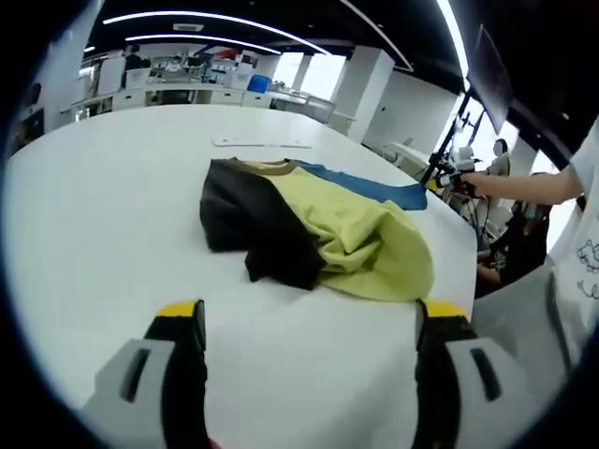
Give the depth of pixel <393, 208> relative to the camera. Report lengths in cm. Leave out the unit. 22.1
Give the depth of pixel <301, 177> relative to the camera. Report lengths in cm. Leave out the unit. 37.8
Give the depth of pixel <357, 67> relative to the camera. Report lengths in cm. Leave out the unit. 350.0
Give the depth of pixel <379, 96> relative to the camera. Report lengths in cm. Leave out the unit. 394.8
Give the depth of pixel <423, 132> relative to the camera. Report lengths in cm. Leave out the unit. 401.4
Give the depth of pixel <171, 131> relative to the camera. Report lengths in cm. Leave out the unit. 40.1
